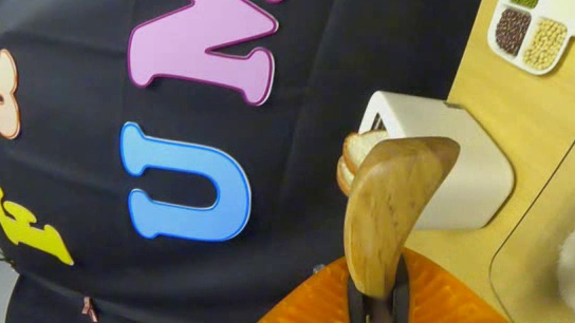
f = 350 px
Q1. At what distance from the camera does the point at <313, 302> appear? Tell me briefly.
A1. The camera depth at the point at <313, 302> is 105 millimeters.

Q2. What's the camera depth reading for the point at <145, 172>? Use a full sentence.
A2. The distance between the lens and the point at <145, 172> is 730 millimeters.

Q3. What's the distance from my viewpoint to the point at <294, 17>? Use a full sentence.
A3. In camera coordinates, the point at <294, 17> has a depth of 563 millimeters.

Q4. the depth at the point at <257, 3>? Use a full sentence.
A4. The z-distance from the camera to the point at <257, 3> is 551 millimeters.

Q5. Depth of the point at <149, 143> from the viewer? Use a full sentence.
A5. Along the camera's viewing axis, the point at <149, 143> is 691 millimeters out.

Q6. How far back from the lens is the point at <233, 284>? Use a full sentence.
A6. The range from the camera to the point at <233, 284> is 812 millimeters.

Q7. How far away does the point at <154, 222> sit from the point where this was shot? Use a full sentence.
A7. Seen from the camera, the point at <154, 222> lies at a depth of 767 millimeters.

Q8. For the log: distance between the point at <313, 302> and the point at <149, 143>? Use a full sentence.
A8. Going straight from the point at <313, 302> to the point at <149, 143> covers 666 millimeters.

